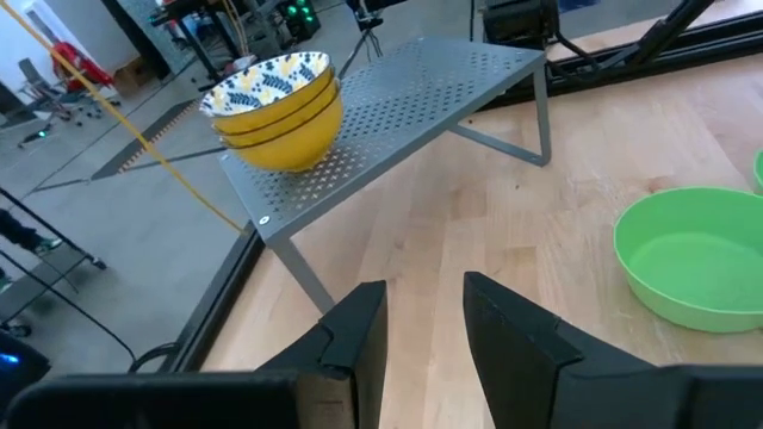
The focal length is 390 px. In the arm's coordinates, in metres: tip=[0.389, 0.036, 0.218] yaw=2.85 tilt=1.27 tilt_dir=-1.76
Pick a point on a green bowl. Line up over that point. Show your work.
Green bowl: pixel (689, 230)
Spot straight below the gripper: below the image
Offset right in the image ≈ 0.192 m
Offset up in the image ≈ 0.169 m
Image right, in the arm's axes = (cos(yaw), sin(yaw)) = (cos(2.85), sin(2.85)) = (-0.958, 0.287)
Image up, in the arm's axes = (-sin(yaw), cos(yaw)) = (-0.287, -0.958)
Move = offset right × image right + offset up × image up = 0.192 × (-0.958, 0.287) + 0.169 × (-0.287, -0.958) = (-0.232, -0.107) m
Target = tip + move = (0.389, 0.036) + (-0.232, -0.107) = (0.157, -0.071) m
Length of the move = √((-0.232)² + (-0.107)²) = 0.255 m
Lined up before moving (within 0.02 m)? 0.255 ≥ 0.02, so no
